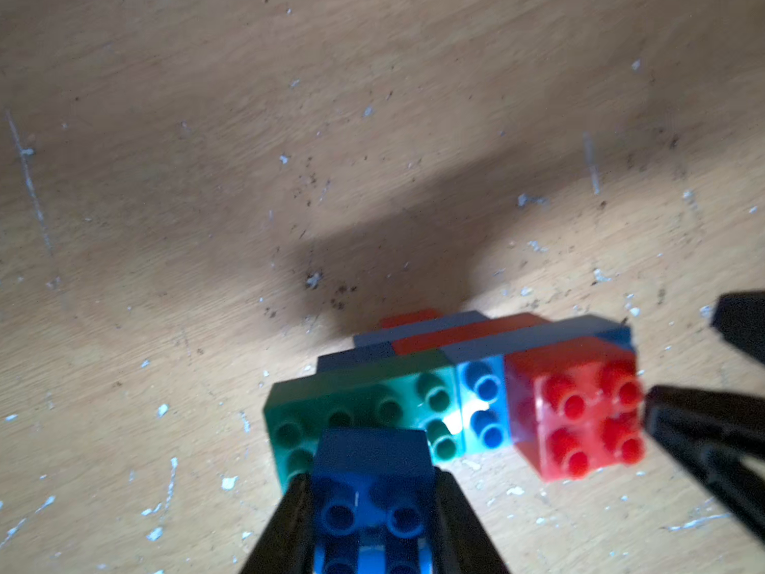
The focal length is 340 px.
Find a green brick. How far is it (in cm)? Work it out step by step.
Pixel: (396, 393)
Endpoints: (269, 436), (458, 402)
Size in pixels = sqrt((458 - 269)^2 + (436 - 402)^2) = 192 px
Actual size ≈ 5.5 cm
Distance = focal length * actual size / size in pixels = 340 * 5.5 / 192 = 9.7 cm
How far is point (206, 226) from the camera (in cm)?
16.6
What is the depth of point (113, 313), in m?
0.168
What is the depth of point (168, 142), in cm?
15.8
